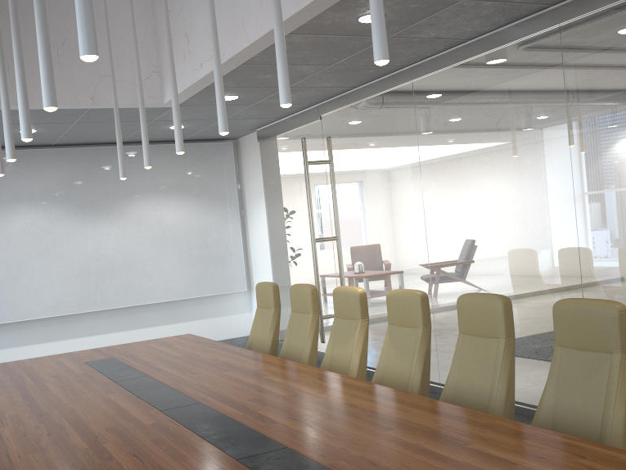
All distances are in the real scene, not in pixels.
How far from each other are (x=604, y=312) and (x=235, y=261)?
8652mm

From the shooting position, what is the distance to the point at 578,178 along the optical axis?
19.6ft

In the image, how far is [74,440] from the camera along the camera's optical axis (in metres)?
3.83

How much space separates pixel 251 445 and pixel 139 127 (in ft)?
23.6

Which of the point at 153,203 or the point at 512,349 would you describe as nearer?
the point at 512,349

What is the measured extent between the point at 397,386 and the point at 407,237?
3171mm

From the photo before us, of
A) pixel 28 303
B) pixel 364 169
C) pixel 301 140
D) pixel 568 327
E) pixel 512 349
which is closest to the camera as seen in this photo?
pixel 568 327

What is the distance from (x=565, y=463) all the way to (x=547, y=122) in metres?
3.94

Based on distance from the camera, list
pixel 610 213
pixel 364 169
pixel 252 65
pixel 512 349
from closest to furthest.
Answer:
1. pixel 512 349
2. pixel 610 213
3. pixel 252 65
4. pixel 364 169

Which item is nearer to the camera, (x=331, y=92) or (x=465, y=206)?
(x=465, y=206)

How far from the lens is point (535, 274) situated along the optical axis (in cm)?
647

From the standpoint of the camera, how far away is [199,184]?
38.2ft

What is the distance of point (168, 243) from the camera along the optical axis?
11.4 m

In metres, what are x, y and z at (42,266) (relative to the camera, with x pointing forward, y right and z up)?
(10.44, -3.96, -0.46)

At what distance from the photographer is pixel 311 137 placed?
9.81 metres

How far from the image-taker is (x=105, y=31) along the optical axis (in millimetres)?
8043

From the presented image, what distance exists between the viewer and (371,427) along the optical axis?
11.8ft

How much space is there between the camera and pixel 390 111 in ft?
26.8

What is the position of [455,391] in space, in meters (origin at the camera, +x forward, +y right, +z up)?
(4.59, 0.89, -0.99)

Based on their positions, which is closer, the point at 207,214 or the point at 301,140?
the point at 301,140

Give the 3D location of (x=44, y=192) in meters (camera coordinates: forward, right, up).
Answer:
(10.50, -3.94, 0.62)

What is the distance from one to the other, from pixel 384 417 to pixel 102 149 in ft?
27.3

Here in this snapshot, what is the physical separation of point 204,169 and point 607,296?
7.31 metres
